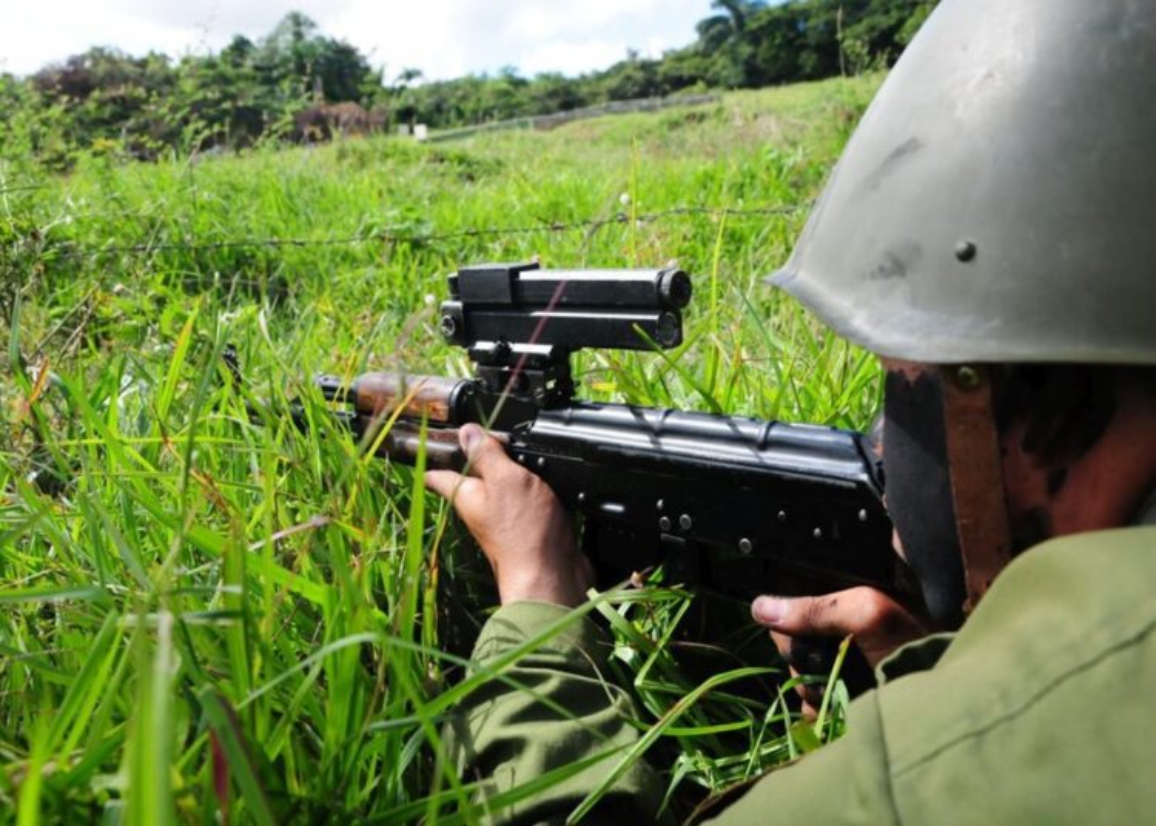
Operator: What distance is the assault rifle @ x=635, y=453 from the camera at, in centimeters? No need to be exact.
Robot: roughly 93 cm
